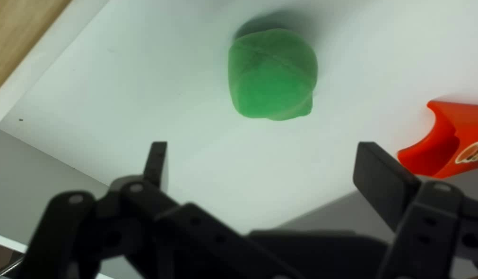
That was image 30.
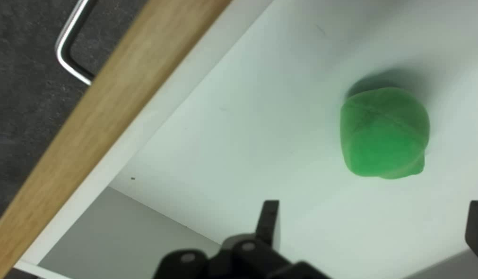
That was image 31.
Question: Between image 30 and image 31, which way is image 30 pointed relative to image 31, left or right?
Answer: right

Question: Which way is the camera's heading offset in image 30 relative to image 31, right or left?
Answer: right

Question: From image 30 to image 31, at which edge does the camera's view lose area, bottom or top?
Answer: bottom

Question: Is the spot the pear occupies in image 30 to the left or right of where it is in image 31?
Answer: left

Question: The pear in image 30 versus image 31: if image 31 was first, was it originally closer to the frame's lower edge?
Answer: yes

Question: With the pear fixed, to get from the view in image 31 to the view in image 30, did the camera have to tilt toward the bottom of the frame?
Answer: yes

